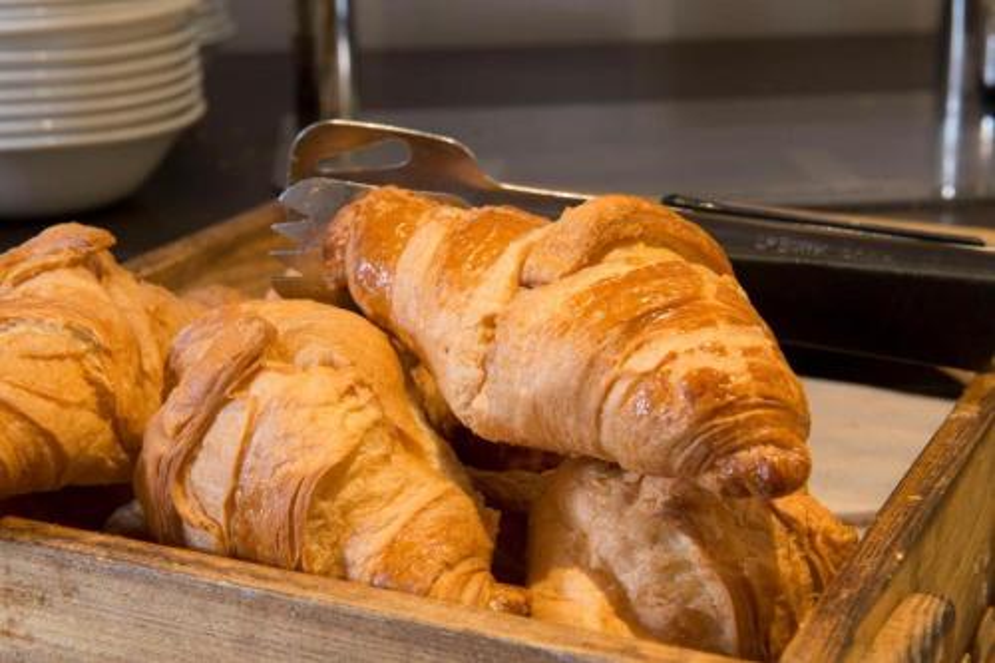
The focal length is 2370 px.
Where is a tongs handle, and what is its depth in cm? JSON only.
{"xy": [814, 221], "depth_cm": 84.6}
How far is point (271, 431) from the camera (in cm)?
61.3
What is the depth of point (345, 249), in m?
0.695
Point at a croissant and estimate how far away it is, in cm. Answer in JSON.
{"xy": [582, 335], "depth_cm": 58.4}
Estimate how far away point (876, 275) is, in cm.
83.0
